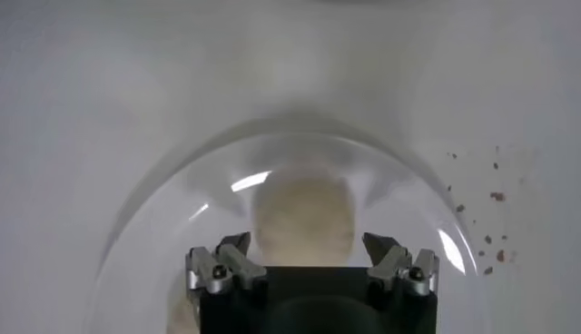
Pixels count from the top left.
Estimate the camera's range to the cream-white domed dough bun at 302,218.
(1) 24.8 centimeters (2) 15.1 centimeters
1
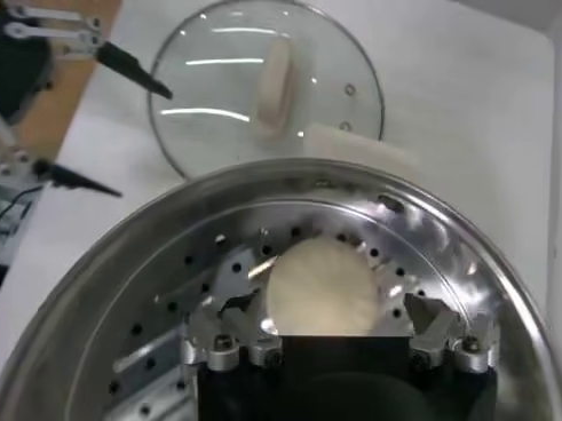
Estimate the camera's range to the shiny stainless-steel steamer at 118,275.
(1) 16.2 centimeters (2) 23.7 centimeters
2
